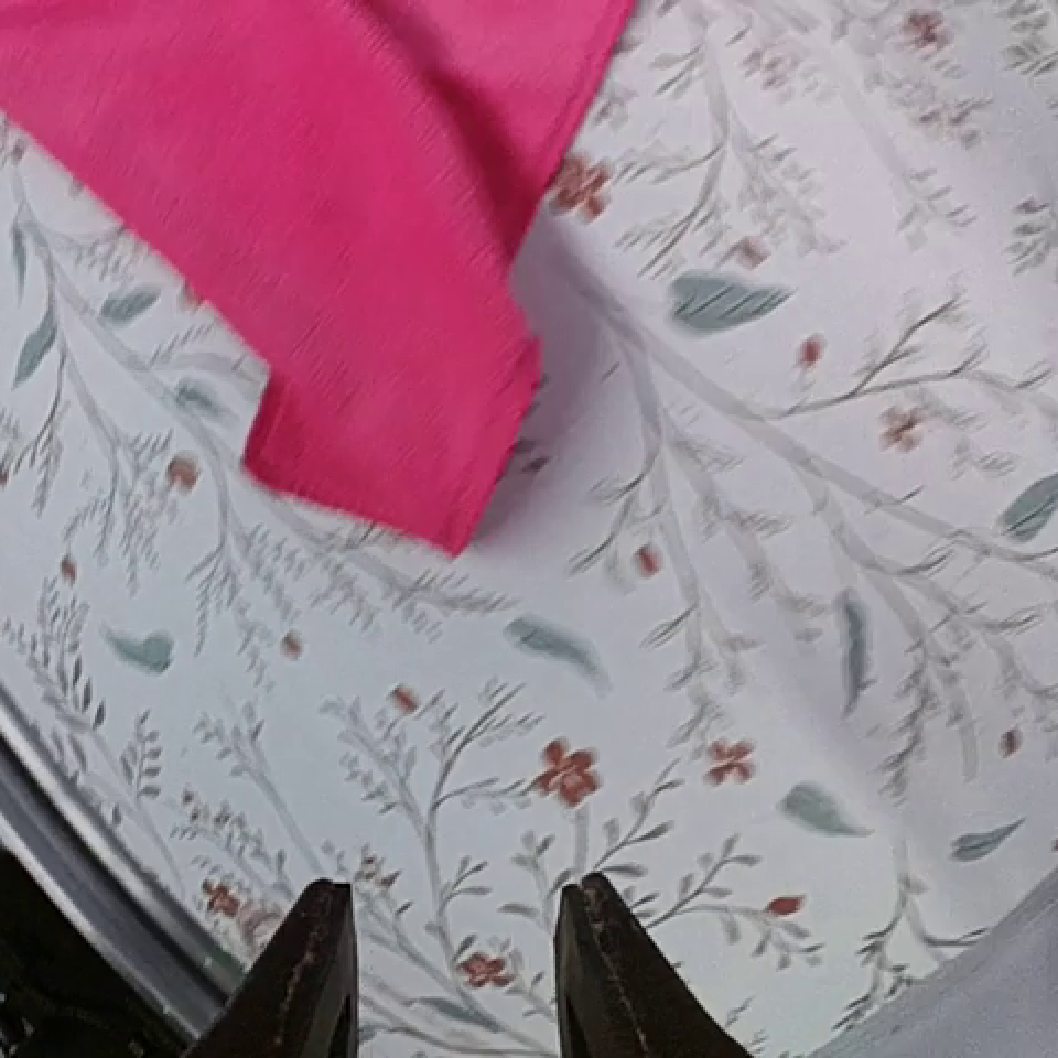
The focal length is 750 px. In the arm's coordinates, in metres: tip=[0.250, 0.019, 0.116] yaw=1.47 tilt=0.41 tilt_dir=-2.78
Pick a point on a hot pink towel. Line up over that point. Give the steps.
Hot pink towel: pixel (338, 164)
Where the gripper would land: (531, 684)
Offset right in the picture ≈ -0.050 m
Offset up in the picture ≈ 0.147 m
Picture right, in the arm's axes = (cos(yaw), sin(yaw)) = (cos(1.47), sin(1.47)) = (0.101, 0.995)
Picture up, in the arm's axes = (-sin(yaw), cos(yaw)) = (-0.995, 0.101)
Move = offset right · picture right + offset up · picture up = -0.050 · (0.101, 0.995) + 0.147 · (-0.995, 0.101) = (-0.151, -0.035) m
New position = tip + move = (0.250, 0.019) + (-0.151, -0.035) = (0.099, -0.016) m
Distance to move = √((-0.151)² + (-0.035)²) = 0.155 m
Lined up to begin with (within 0.02 m)? 0.155 ≥ 0.02, so no
